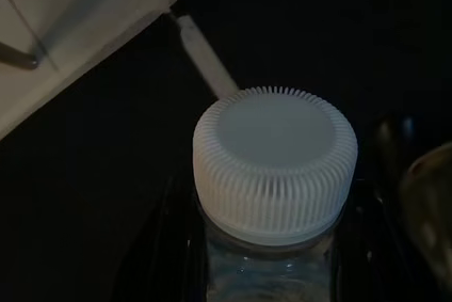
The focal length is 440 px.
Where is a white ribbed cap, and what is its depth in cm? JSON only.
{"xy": [275, 149], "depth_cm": 7.4}
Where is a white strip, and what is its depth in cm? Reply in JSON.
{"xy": [205, 59], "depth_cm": 59.1}
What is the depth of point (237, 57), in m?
0.588
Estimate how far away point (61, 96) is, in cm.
64.2
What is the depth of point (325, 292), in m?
0.080
